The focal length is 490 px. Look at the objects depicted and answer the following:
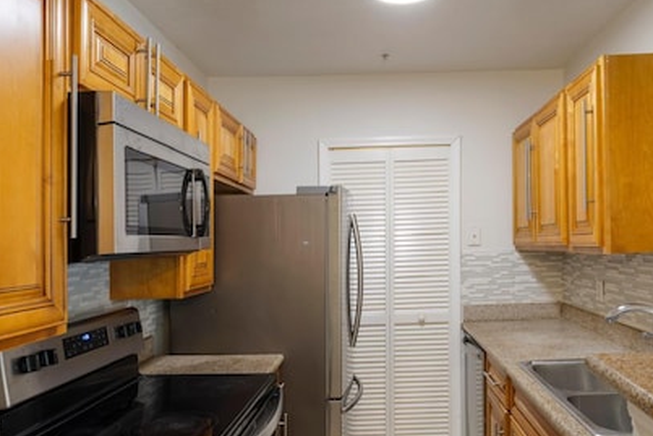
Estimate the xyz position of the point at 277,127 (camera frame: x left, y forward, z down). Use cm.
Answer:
(29, 319, -57)

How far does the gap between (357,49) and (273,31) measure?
470mm

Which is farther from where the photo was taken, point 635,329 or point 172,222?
point 635,329

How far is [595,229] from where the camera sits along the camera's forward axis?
1.80m

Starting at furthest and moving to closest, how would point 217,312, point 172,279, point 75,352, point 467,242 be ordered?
point 467,242 > point 217,312 > point 172,279 > point 75,352

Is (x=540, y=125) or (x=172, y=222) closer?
(x=172, y=222)

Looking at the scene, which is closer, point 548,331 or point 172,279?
point 172,279

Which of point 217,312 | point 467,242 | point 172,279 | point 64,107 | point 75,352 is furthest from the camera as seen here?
point 467,242

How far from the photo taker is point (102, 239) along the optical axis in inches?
50.3

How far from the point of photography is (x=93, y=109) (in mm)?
1302

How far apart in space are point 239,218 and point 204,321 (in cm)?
51

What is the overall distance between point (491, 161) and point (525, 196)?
0.41 m

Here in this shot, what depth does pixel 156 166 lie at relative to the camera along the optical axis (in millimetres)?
1555

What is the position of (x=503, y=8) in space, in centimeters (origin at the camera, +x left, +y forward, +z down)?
(-81, 222, -95)

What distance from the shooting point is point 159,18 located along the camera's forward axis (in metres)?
2.44

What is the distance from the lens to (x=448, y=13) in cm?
227

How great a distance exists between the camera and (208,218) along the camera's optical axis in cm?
194

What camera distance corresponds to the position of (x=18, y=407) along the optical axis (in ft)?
4.54

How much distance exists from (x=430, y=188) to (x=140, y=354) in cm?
187

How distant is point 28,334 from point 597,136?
6.18 feet

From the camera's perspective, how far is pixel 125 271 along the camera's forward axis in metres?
2.00

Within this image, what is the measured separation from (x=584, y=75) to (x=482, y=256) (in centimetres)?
136

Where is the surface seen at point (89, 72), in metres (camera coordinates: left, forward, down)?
(0.61, 1.37, -0.38)
